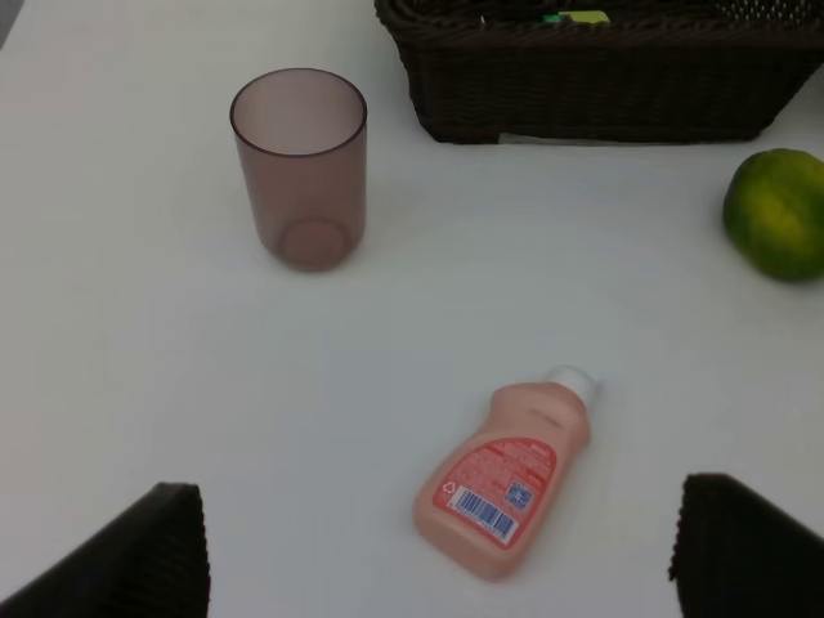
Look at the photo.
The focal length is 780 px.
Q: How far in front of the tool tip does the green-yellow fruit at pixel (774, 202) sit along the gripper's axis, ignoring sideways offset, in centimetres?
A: 34 centimetres
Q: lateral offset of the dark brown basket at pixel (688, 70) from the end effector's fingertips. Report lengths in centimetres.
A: right: 16 centimetres
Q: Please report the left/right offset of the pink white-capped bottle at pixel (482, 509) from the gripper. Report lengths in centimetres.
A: right: 3 centimetres
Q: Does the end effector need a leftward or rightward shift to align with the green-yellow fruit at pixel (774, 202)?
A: right
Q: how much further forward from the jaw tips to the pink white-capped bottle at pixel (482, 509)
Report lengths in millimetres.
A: 188 millimetres
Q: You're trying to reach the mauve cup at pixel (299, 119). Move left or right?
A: left
